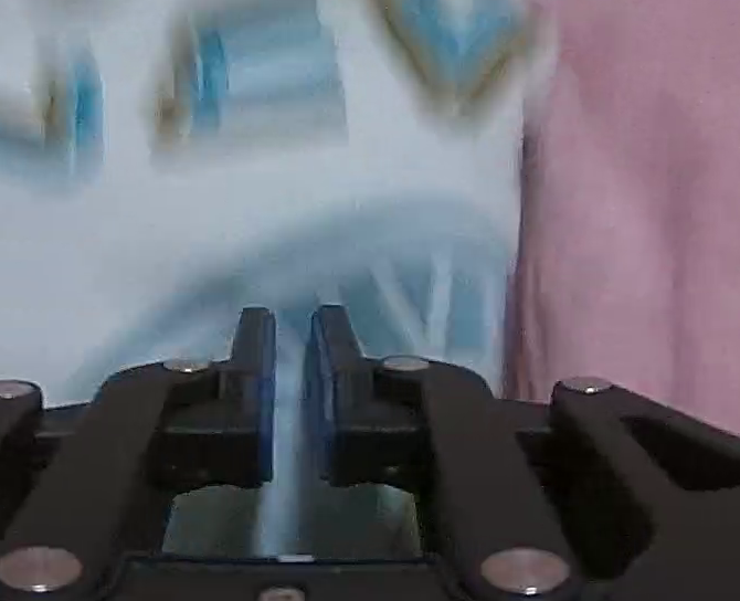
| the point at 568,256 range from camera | 195 mm |
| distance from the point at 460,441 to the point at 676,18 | 223 mm |
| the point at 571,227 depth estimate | 200 mm |
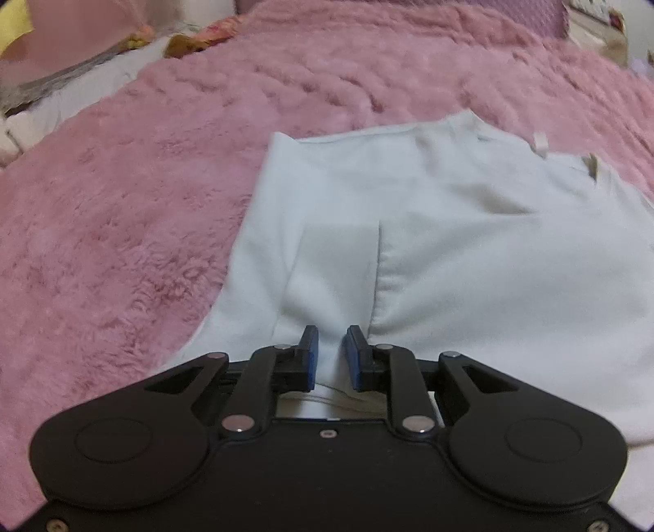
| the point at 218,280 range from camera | 164 mm |
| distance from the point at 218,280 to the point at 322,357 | 76 mm |
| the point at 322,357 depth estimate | 129 mm |
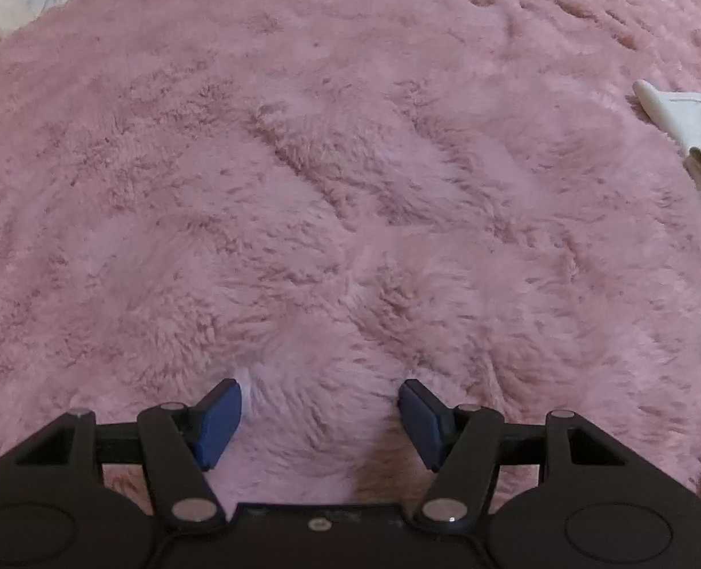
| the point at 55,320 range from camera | 180 mm |
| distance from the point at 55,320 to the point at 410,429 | 181 mm |
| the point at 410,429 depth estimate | 127 mm |
